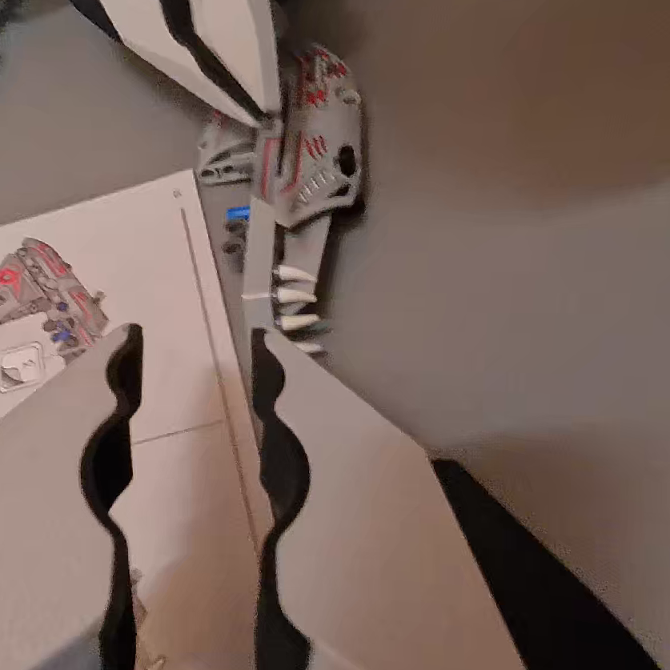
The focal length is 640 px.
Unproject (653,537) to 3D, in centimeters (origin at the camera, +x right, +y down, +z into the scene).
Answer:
(7.4, 5.1, 17.4)

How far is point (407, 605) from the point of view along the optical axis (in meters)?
0.07

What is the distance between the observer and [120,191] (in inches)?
9.00

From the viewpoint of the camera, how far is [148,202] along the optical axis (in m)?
0.23

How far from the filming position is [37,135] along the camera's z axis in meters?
0.24

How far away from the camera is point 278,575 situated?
74 mm

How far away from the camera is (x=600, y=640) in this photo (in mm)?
75

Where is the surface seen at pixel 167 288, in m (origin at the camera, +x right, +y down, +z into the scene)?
(-0.058, -0.015, 0.209)

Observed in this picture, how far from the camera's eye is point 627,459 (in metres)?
0.18

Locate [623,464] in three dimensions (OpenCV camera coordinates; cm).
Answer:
(7.0, 3.5, 18.3)

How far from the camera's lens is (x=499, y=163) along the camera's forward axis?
0.23 m

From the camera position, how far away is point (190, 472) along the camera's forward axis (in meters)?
0.18
